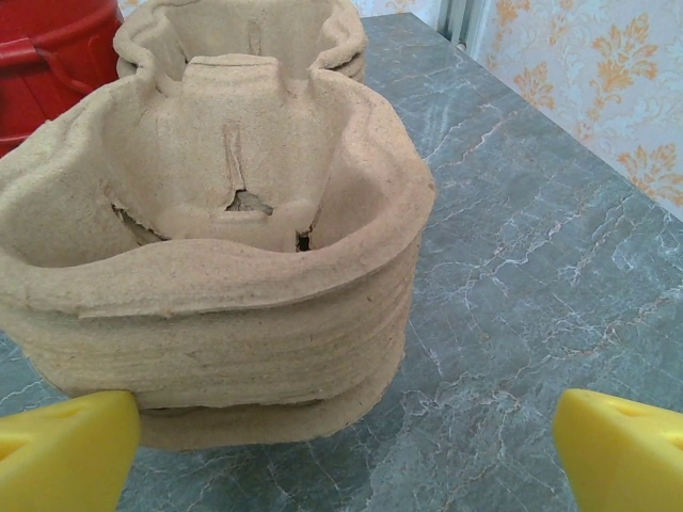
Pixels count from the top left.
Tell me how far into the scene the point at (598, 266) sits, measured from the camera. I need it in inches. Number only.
8.3
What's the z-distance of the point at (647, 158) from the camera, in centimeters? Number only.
30.6
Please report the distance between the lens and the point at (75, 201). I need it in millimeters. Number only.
102
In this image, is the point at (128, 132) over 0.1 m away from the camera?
Yes
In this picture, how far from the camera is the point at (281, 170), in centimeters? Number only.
14.2
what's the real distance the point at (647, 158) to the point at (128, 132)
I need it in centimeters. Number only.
34.2
